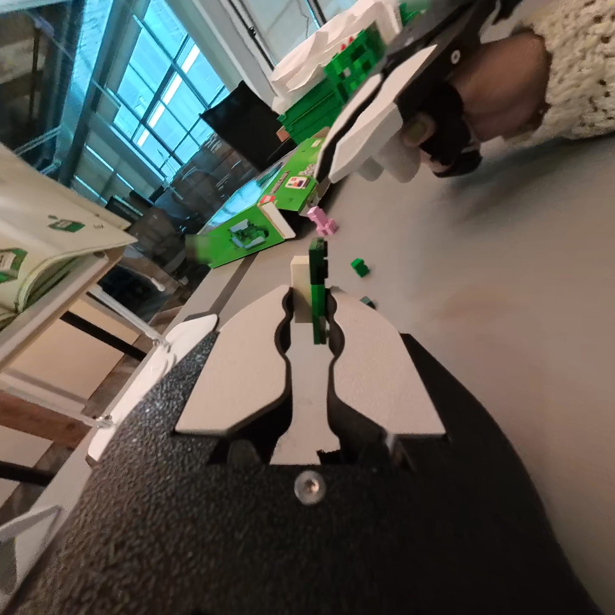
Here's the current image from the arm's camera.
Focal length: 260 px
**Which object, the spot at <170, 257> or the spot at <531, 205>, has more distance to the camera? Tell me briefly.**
My answer is the spot at <170, 257>.

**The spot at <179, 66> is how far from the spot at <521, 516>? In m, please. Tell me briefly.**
approx 5.69 meters

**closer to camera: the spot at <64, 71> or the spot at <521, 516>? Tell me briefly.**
That's the spot at <521, 516>.

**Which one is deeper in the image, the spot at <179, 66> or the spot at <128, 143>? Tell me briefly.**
I'd go with the spot at <128, 143>.

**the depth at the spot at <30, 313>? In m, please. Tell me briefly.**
Looks like 0.27 meters.

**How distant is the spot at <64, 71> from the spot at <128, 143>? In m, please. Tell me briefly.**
I'd say 1.42 meters.

